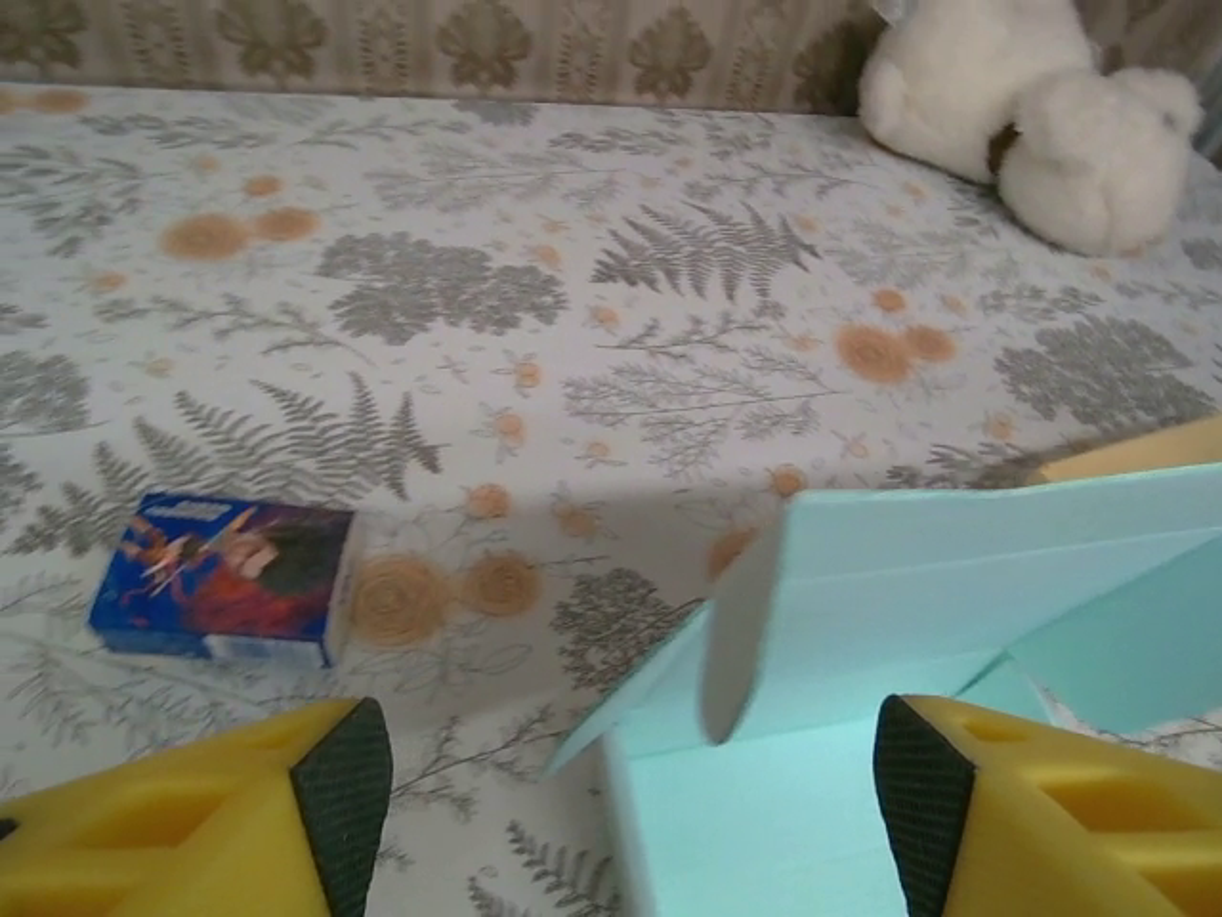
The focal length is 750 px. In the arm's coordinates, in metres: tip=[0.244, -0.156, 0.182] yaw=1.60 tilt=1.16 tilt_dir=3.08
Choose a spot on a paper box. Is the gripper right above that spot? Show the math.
Paper box: at (993, 574)
Spot straight below the gripper: below the picture
Offset right in the picture ~ 0.088 m
Offset up in the picture ~ 0.051 m
Picture right, in the arm's axes = (cos(yaw), sin(yaw)) = (cos(1.60), sin(1.60)) = (-0.029, 1.000)
Picture up, in the arm's axes = (-sin(yaw), cos(yaw)) = (-1.000, -0.029)
Move = offset right * picture right + offset up * picture up = 0.088 * (-0.029, 1.000) + 0.051 * (-1.000, -0.029) = (-0.054, 0.087) m
Target = tip + move = (0.244, -0.156) + (-0.054, 0.087) = (0.190, -0.069) m
Length of the move = sqrt((-0.054)**2 + 0.087**2) = 0.102 m
Lined up (within 0.02 m)? 0.102 >= 0.02, so no
